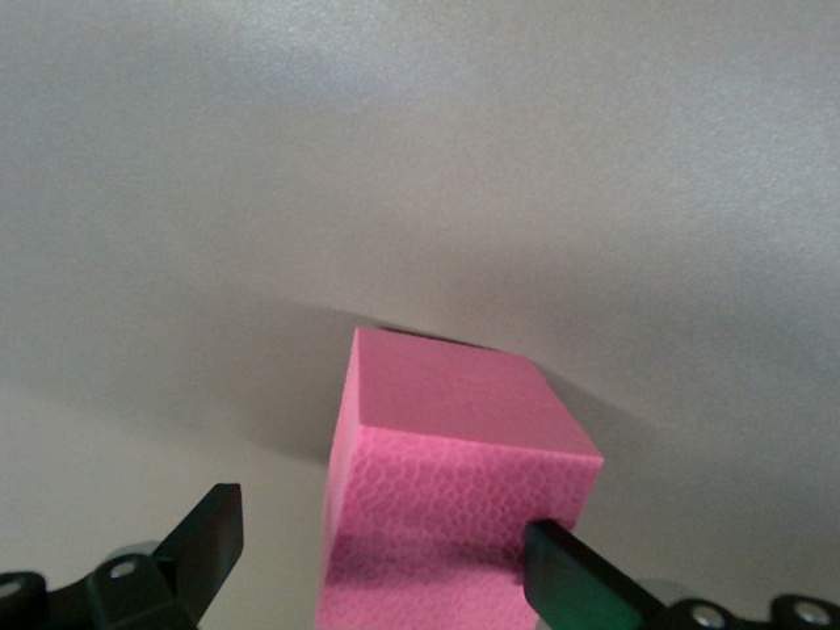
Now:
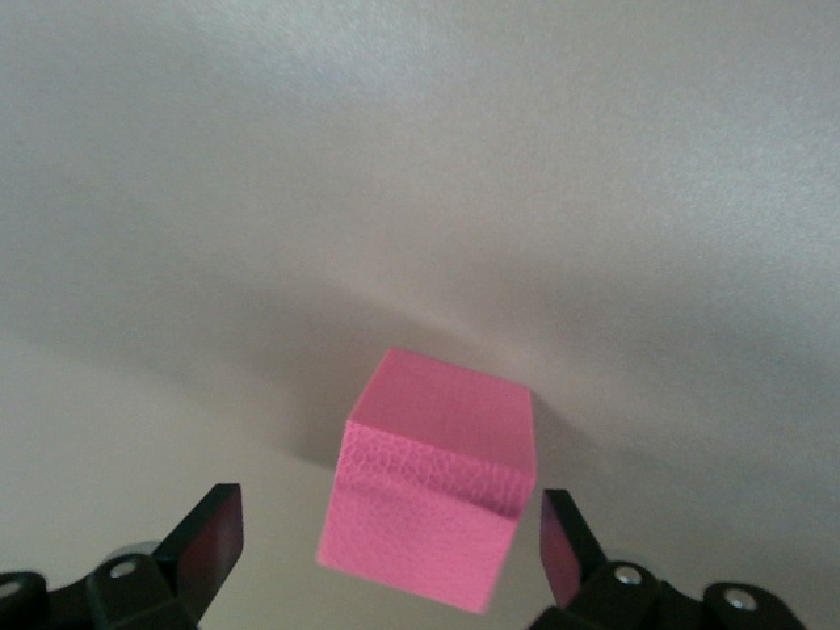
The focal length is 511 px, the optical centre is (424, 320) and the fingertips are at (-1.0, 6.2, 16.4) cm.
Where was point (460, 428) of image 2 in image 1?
[491, 414]
